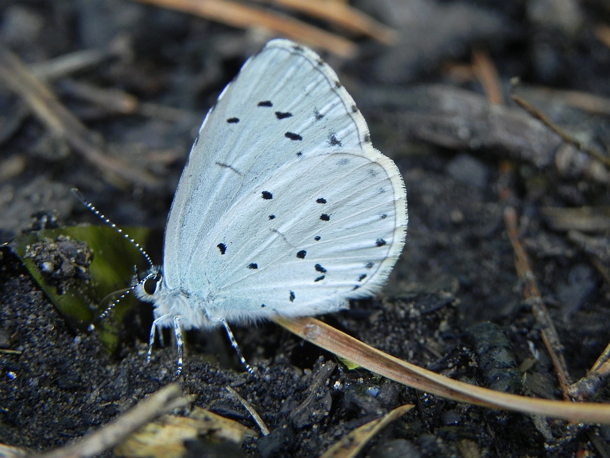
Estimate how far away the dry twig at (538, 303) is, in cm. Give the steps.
Endpoints: (504, 207), (569, 396)
True size ~ 1.2 cm
Size in the image = sqrt((569 - 504)**2 + (396 - 207)**2) = 200 px
Focal length ~ 1670 px
Depth = focal length * true size / size in the image = 1670 * 1.2 / 200 = 10.0 cm
